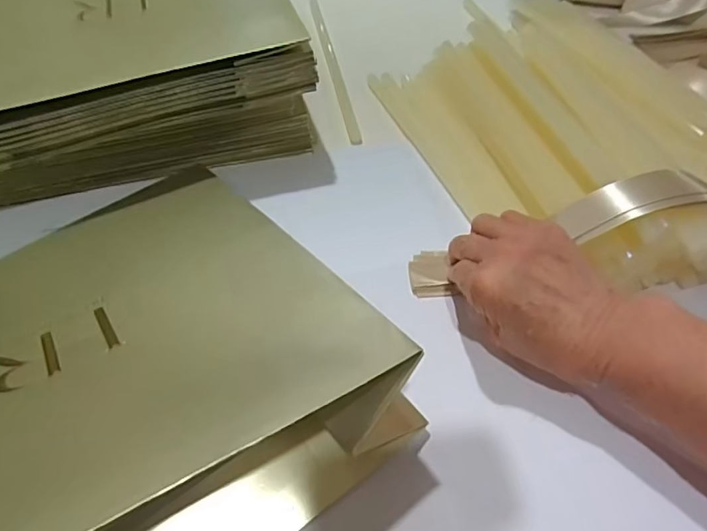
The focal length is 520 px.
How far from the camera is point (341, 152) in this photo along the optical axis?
0.477 meters

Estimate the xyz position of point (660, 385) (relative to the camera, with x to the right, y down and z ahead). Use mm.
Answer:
(149, 58, 251)

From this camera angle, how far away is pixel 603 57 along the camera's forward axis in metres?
0.548

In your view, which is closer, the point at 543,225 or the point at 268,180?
the point at 543,225

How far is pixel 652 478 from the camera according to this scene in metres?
0.278

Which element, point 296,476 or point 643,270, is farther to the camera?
point 643,270

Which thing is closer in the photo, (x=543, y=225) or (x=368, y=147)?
(x=543, y=225)

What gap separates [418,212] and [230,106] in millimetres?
175

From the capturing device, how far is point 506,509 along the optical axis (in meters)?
0.268

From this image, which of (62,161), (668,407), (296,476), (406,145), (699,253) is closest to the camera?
(668,407)

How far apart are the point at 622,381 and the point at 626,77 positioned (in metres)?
0.387

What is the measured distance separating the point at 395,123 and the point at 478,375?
273 mm

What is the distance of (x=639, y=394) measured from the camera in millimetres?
262

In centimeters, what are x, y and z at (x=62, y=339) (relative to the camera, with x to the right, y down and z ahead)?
(-16.7, 4.2, 30.1)

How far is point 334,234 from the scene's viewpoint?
0.402 meters

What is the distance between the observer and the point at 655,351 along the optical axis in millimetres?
255

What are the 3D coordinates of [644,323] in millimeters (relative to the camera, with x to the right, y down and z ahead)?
(149, 29, 265)

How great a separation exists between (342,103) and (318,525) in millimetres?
396

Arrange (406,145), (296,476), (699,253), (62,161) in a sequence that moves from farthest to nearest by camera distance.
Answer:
(406,145) > (62,161) > (699,253) > (296,476)

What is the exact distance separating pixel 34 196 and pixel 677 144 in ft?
1.865

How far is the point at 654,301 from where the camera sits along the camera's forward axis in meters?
0.273

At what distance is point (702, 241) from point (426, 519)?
0.238 m

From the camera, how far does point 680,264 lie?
35.0 cm
